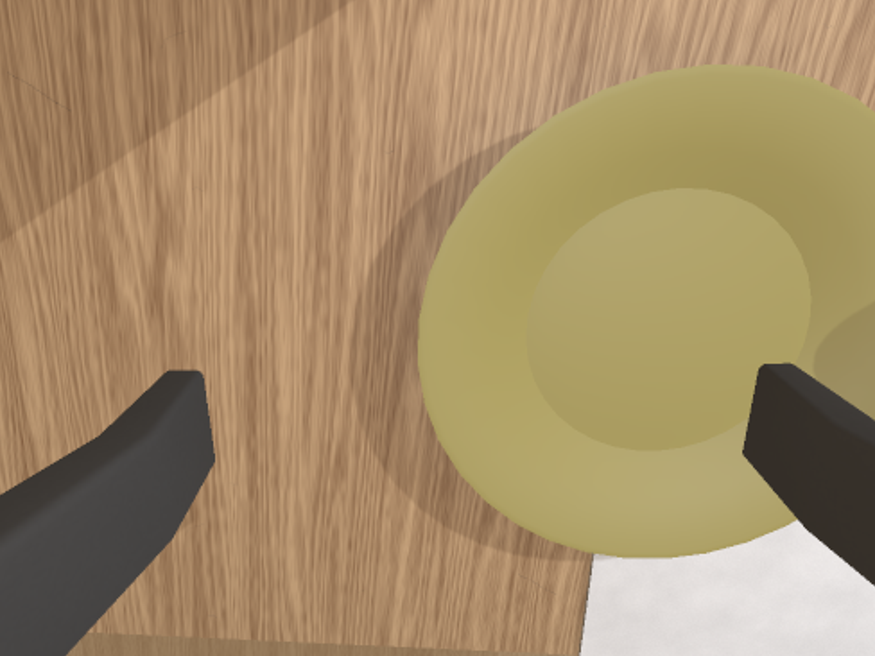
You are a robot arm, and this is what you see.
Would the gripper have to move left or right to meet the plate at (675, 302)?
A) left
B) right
B
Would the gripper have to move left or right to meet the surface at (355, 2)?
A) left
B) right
A
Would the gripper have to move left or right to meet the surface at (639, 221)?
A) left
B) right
B
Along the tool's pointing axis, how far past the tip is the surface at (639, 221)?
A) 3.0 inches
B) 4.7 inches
B
